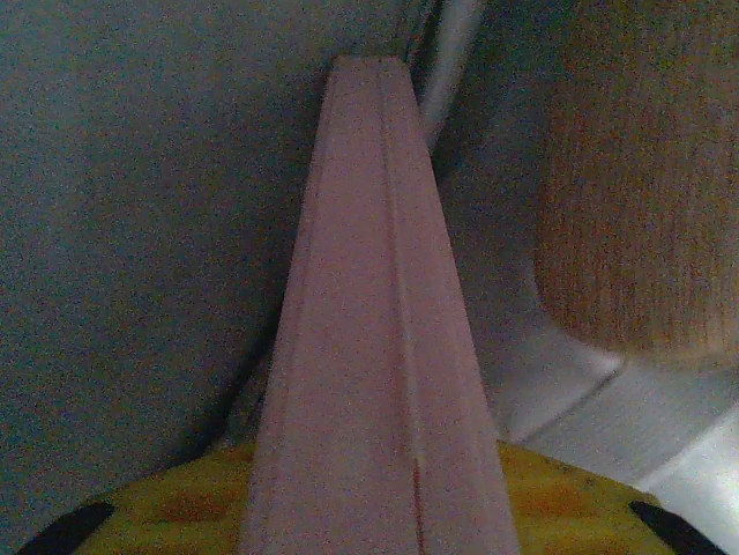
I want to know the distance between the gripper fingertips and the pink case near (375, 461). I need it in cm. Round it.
4
